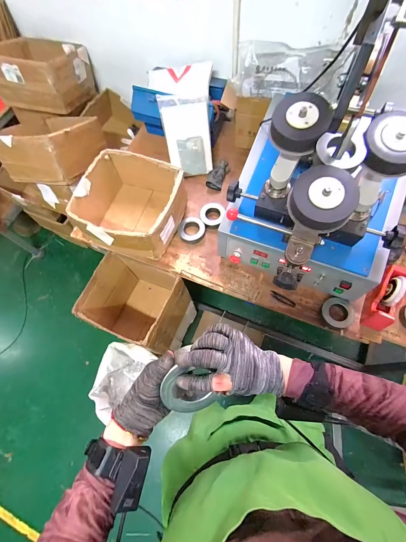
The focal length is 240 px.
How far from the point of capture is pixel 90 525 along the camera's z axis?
0.887 feet

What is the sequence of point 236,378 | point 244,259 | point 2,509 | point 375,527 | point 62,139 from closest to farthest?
point 375,527 → point 236,378 → point 244,259 → point 62,139 → point 2,509

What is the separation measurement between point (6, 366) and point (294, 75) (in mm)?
2086

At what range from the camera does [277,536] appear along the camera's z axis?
0.189 meters

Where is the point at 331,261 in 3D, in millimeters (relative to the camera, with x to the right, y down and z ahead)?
(385, -23, 719)

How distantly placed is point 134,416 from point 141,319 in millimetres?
864

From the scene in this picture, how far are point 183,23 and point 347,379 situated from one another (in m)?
1.367

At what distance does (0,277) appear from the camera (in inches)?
69.09

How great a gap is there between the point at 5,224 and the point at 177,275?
4.160 feet

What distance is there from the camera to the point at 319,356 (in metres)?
1.310

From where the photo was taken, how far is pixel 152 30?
1130 millimetres

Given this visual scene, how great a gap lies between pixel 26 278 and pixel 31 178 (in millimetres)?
886

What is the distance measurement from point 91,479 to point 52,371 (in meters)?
1.428

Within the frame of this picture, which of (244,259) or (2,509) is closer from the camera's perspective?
(244,259)

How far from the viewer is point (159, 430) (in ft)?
4.033

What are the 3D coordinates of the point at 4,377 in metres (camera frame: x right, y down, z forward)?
(-1.199, 0.656, 1.433)

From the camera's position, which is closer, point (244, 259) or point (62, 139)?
point (244, 259)

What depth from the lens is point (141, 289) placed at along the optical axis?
123.7cm

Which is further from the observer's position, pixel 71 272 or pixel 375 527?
pixel 71 272

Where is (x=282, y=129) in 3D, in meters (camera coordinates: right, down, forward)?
(0.187, -0.326, 0.597)

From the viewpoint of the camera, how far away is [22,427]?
4.256 ft

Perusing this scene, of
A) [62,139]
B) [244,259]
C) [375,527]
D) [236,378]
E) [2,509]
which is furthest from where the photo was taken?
[2,509]

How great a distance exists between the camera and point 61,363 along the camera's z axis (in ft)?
4.776
